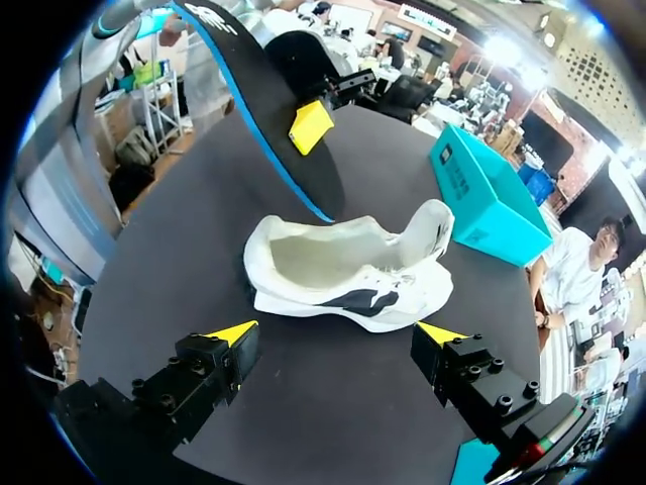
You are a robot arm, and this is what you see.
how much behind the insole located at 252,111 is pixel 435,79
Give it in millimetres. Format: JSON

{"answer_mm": 2670}

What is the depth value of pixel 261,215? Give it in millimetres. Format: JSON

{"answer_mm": 329}

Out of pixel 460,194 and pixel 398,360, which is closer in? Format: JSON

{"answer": "pixel 398,360"}

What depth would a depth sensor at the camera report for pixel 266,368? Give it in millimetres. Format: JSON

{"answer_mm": 215}

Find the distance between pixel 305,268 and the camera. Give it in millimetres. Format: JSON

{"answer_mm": 226}

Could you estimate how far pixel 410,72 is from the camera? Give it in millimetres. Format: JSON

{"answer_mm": 3037}

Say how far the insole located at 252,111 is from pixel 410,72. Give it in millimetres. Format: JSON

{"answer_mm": 4842}

